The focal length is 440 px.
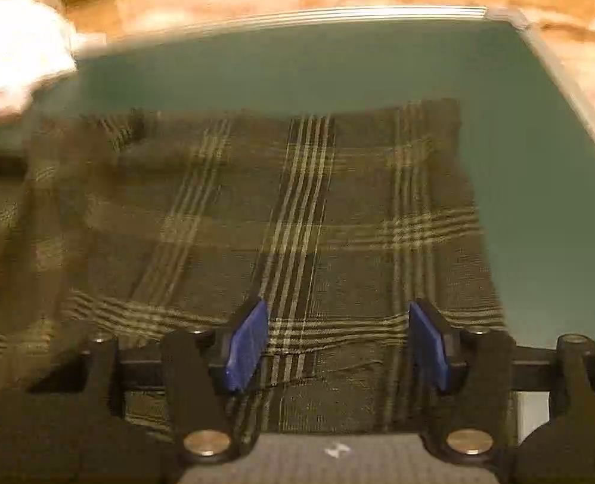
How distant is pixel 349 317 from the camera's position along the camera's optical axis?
0.574ft

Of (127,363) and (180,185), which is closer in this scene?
(127,363)

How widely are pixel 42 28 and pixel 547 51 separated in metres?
0.55

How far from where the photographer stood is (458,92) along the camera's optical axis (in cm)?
29.2

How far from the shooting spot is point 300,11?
437mm

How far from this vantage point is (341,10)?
413 millimetres

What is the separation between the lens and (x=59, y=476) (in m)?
0.05

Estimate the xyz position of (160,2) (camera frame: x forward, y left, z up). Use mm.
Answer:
(568, 211, 346)

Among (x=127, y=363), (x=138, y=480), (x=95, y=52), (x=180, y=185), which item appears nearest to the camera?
(x=138, y=480)

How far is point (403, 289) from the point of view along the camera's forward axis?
0.589 feet

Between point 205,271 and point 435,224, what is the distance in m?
0.11

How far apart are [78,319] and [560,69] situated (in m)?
0.38

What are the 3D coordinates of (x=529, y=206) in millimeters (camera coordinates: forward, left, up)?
(216, -124, 18)

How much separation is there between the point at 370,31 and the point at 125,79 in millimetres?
233

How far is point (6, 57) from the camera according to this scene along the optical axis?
384 millimetres

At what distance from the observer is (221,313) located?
179 mm

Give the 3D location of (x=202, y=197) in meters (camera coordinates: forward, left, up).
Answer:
(0.236, 0.051, 0.023)

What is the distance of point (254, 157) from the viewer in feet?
0.82

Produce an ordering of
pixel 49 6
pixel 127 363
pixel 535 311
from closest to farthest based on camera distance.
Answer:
pixel 127 363, pixel 535 311, pixel 49 6

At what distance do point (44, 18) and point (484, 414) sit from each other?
60.0cm

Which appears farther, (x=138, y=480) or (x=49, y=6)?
(x=49, y=6)

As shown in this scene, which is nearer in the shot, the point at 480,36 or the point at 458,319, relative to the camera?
the point at 458,319

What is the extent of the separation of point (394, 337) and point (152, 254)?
0.12 m
